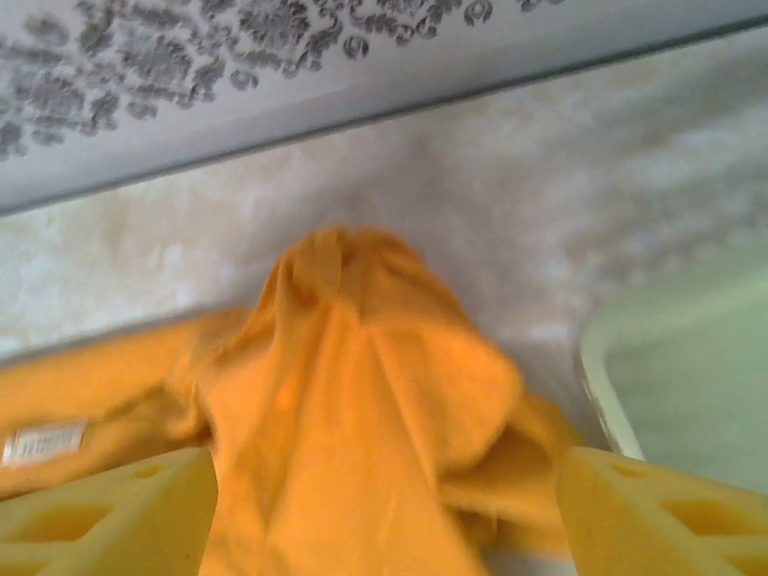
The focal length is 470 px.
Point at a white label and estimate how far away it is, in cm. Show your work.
Pixel: (42, 442)
Endpoints: (40, 425), (46, 461)
Apparent size = sqrt((46 - 40)**2 + (461 - 425)**2) = 36 px
Actual size ~ 2.1 cm
Distance = focal length * actual size / apparent size = 470 * 2.1 / 36 = 27.4 cm
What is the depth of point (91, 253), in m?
0.289
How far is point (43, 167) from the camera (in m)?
0.281
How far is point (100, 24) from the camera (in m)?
0.195
